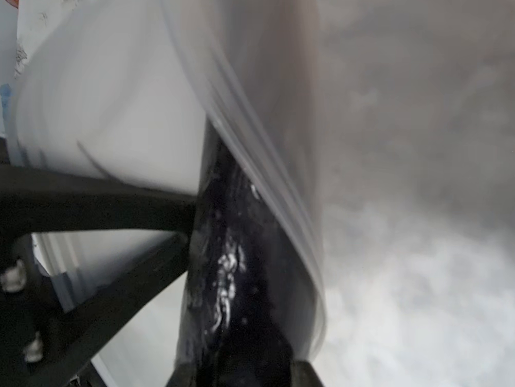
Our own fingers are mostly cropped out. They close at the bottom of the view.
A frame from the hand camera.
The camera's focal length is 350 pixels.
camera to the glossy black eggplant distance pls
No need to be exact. Measured from the camera, the glossy black eggplant is 0.09 m away.
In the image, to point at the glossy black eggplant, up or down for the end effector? In my own camera frame, to point at the glossy black eggplant I have to go up.
